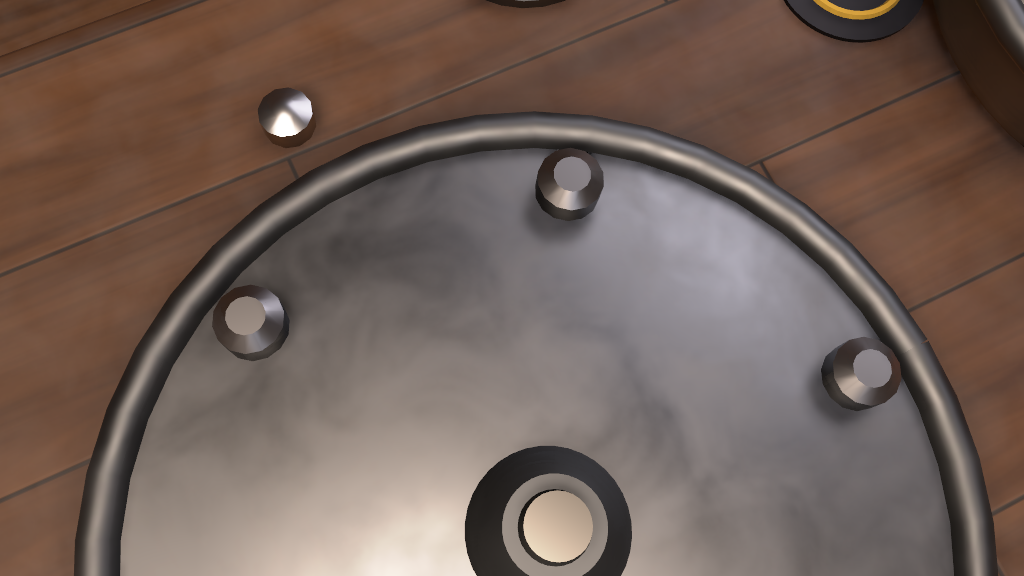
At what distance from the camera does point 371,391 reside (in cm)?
49.0

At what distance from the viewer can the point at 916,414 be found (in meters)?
0.52

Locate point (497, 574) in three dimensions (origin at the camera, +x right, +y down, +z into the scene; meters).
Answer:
(-0.007, 0.131, 0.446)

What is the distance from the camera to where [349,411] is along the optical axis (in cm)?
48.7

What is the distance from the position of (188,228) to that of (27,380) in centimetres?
12.0

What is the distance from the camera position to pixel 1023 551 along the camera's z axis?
53.8cm

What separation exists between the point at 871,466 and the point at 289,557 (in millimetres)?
298

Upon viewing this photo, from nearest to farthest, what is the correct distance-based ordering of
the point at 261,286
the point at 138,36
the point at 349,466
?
the point at 349,466 < the point at 261,286 < the point at 138,36

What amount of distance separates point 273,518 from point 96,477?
8.9 centimetres

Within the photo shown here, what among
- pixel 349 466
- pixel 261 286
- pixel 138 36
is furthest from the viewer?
pixel 138 36

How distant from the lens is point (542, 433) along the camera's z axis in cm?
48.7

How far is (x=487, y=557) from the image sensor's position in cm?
44.8

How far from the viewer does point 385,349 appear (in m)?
0.50

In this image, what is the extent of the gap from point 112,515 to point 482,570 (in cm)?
18.2

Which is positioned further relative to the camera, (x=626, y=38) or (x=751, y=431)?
(x=626, y=38)

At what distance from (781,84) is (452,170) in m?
0.22

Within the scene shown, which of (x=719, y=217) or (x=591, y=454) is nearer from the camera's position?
(x=591, y=454)

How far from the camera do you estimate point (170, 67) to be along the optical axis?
591mm

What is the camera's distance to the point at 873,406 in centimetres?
50.5

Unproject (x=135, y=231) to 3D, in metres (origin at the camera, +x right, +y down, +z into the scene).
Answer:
(-0.217, -0.033, 0.561)

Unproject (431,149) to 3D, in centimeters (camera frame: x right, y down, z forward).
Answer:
(-4.4, -7.6, 53.4)

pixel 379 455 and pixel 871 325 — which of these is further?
pixel 871 325

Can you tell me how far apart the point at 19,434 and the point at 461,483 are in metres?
0.25
